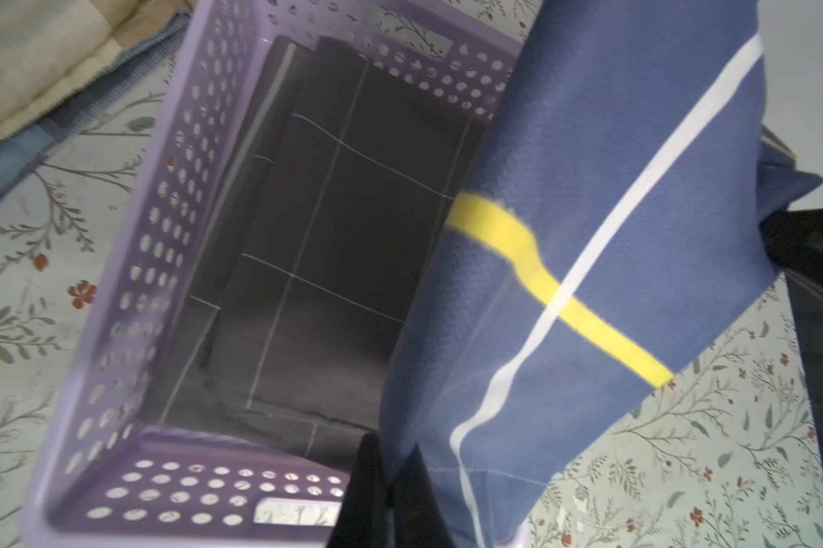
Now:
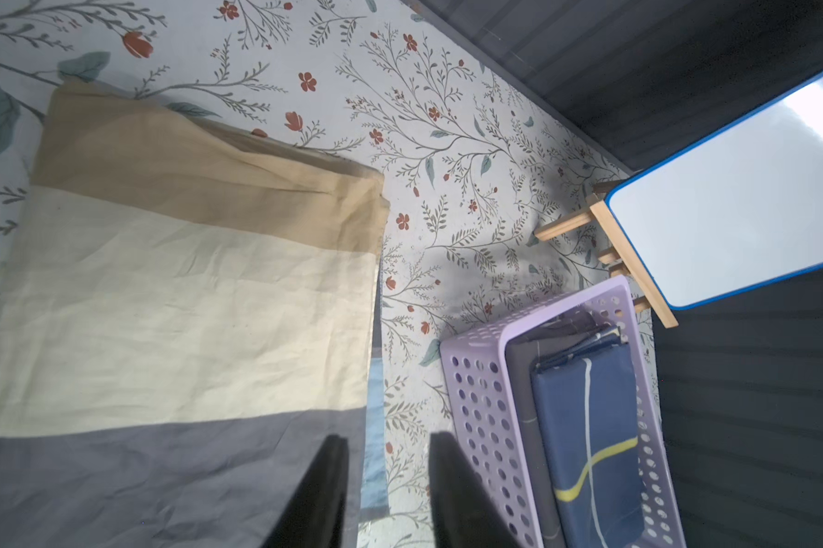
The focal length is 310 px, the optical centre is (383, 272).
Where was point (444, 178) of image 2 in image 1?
hidden
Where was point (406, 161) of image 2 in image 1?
hidden
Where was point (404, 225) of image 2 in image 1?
hidden
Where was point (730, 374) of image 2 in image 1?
out of view
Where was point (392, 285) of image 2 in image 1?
hidden
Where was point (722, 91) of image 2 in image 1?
out of view
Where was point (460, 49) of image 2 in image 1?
out of view
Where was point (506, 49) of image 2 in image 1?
out of view
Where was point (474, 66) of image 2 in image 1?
out of view
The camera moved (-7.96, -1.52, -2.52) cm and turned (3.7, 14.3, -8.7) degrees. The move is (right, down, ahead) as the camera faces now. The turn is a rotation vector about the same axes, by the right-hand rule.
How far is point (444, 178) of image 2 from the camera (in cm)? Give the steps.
In image 1: hidden, so can't triangulate
Depth by eye ≈ 34.2 cm
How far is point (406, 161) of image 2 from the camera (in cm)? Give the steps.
In image 1: hidden, so can't triangulate
Depth by eye ≈ 31.6 cm
